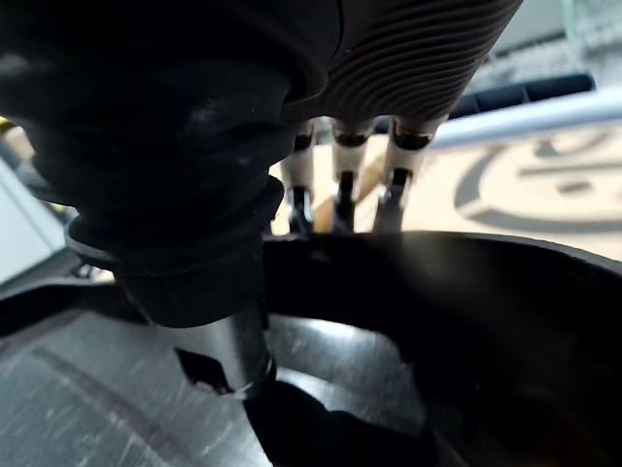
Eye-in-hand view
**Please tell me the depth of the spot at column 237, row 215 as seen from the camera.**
63 mm, roughly.

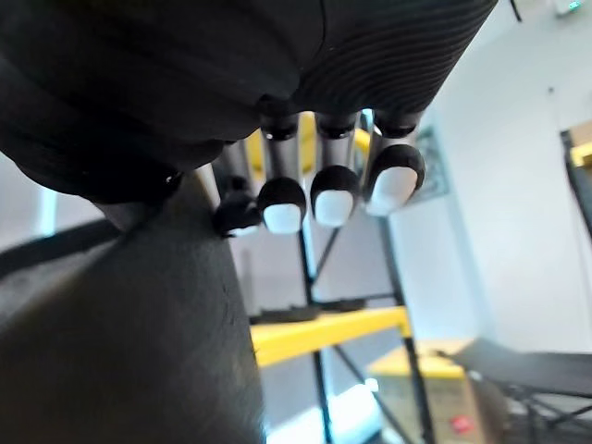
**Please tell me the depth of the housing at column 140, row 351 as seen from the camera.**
78 mm, roughly.

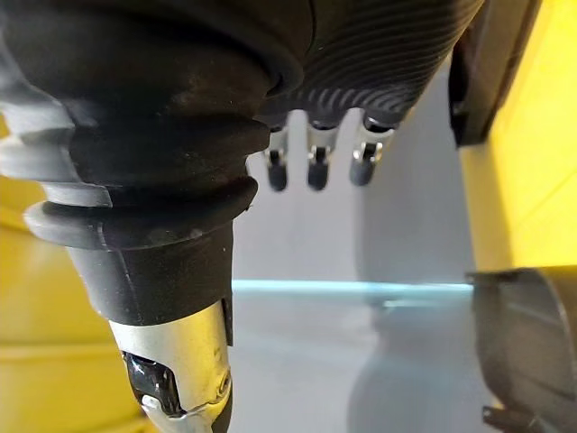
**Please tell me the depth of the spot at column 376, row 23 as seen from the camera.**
65 mm, roughly.

